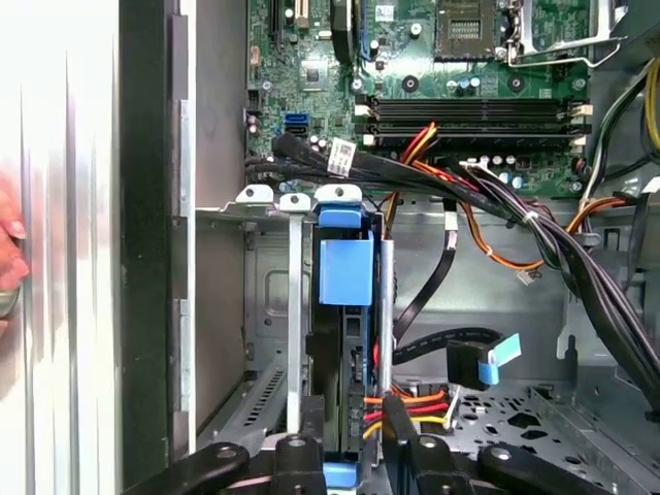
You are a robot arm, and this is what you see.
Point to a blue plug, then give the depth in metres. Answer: 483,361, 0.126 m
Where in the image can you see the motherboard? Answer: 432,63
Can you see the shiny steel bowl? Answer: Nope.
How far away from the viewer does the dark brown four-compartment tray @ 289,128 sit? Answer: The camera can't see the dark brown four-compartment tray from here.
